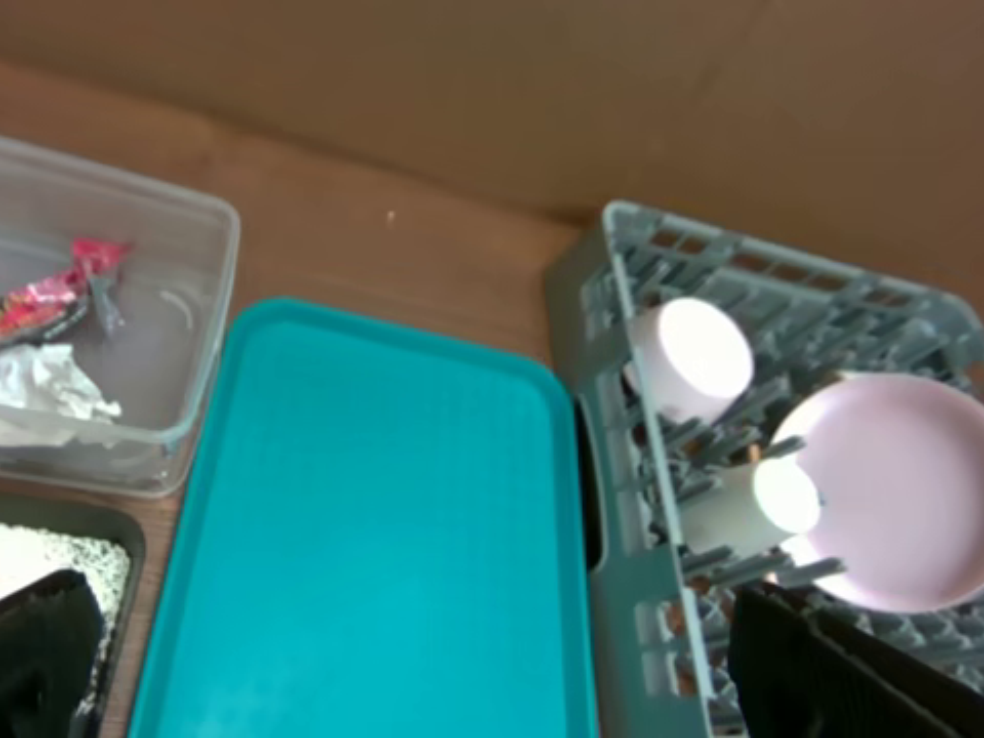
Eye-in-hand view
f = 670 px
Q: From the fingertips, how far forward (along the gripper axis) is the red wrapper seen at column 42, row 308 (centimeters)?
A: 34.9 centimeters more.
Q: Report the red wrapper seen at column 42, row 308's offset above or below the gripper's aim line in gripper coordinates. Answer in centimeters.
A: The gripper should go 8.7 centimeters down.
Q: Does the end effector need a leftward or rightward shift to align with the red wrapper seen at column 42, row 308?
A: Left for the red wrapper seen at column 42, row 308.
